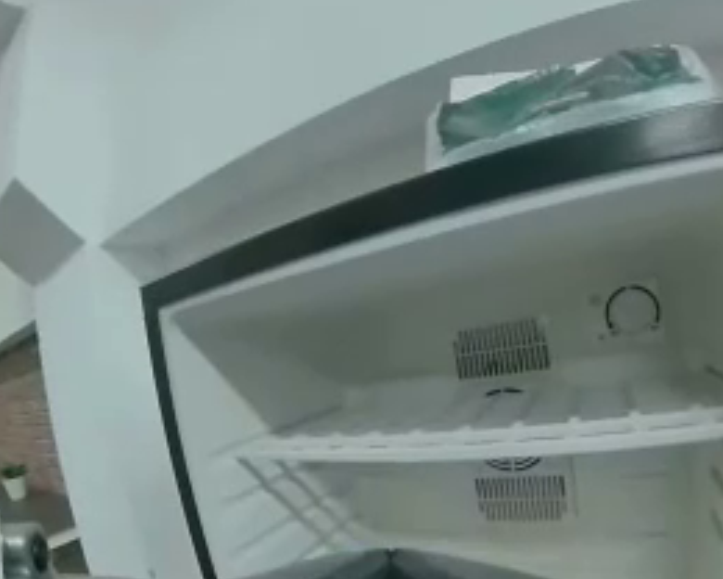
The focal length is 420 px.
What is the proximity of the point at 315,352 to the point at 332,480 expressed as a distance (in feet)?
0.443

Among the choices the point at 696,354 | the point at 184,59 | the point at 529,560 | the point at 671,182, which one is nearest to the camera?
the point at 671,182

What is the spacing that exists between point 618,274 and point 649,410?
15.3 cm

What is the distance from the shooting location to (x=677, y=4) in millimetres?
353

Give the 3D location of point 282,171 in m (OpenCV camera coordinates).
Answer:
(-0.137, -0.205, 0.722)

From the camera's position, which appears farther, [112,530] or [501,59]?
[112,530]

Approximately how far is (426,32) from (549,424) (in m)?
0.476

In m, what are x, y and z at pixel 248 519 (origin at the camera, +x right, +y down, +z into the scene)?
(-0.096, 0.185, 0.308)

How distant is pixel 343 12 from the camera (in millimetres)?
547

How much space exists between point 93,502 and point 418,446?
106.8 centimetres

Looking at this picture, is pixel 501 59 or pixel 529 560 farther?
pixel 501 59

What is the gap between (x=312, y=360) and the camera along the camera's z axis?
421 millimetres

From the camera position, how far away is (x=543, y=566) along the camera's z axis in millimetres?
344

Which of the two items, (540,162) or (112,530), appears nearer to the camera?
(540,162)

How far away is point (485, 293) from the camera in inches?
15.13

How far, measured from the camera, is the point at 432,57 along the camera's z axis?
1.575 feet

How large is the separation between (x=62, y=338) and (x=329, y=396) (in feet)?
2.911

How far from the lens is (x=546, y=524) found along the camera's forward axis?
34.5cm

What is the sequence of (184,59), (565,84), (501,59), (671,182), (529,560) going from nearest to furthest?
(671,182), (565,84), (529,560), (501,59), (184,59)

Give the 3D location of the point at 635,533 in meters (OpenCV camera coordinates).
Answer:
(0.255, 0.222, 0.301)

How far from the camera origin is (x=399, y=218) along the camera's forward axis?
19.9cm

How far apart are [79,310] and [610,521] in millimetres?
1077

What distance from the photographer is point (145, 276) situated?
0.965 meters
